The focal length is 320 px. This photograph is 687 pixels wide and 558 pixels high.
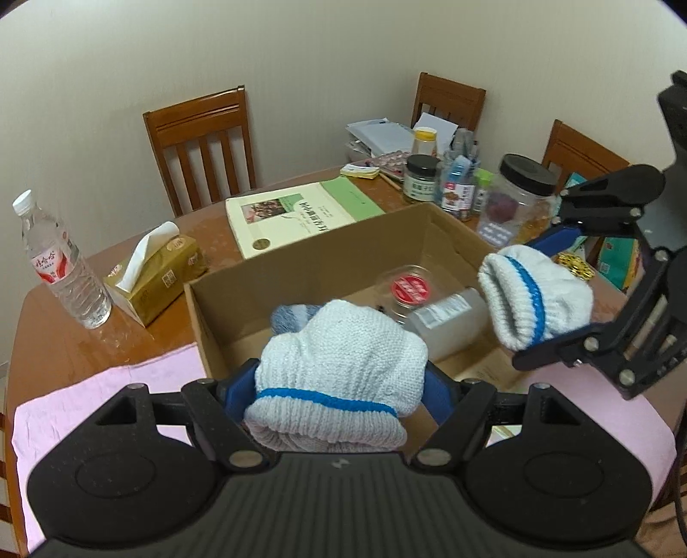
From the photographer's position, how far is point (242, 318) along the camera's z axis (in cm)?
32.4

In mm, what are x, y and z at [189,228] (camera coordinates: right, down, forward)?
(-259, -106, 505)

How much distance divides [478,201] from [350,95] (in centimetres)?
94.5

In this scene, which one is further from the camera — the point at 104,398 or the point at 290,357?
the point at 104,398

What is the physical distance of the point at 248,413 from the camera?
0.11m

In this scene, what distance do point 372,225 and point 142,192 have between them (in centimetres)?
105.1

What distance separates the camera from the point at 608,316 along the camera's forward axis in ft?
1.16

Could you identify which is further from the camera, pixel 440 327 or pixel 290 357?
pixel 440 327

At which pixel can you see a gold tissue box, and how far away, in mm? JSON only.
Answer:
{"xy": [159, 271], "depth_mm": 355}

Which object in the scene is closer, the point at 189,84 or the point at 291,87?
the point at 189,84

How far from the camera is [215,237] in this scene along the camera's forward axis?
0.48m

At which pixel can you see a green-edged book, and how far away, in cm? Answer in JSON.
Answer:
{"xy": [301, 215], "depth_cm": 48.7}

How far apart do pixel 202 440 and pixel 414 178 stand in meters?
0.53

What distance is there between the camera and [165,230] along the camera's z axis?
1.242 ft

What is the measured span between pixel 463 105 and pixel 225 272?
1.23 meters

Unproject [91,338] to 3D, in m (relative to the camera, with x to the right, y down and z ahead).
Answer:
(-0.341, 0.067, 0.340)

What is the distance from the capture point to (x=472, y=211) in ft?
1.66

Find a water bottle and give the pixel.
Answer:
[60,262]

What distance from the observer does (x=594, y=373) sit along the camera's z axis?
11.51 inches

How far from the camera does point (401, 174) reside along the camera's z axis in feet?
2.02
